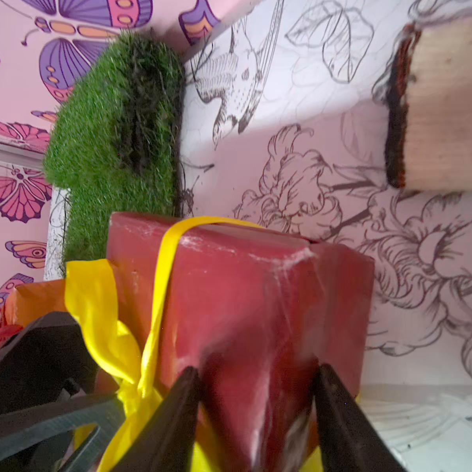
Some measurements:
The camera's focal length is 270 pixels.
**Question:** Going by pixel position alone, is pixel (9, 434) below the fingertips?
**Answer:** Yes.

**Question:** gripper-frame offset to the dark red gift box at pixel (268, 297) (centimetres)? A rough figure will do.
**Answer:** 0 cm right, 4 cm up and 0 cm back.

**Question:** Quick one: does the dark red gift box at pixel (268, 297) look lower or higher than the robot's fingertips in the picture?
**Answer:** Higher.

